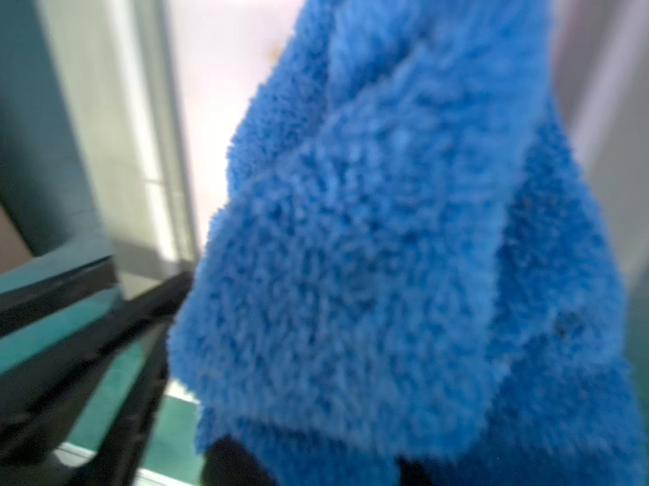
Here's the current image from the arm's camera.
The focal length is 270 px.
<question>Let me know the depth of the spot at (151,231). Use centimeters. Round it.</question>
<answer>10 cm</answer>
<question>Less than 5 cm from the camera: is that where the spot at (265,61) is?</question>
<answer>nope</answer>
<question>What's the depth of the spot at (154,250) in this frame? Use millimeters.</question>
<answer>101 mm</answer>
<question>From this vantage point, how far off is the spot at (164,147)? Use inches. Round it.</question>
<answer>3 in</answer>
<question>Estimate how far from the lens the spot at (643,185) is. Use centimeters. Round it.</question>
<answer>7 cm</answer>
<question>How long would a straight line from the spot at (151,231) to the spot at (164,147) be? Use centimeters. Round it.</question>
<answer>3 cm</answer>
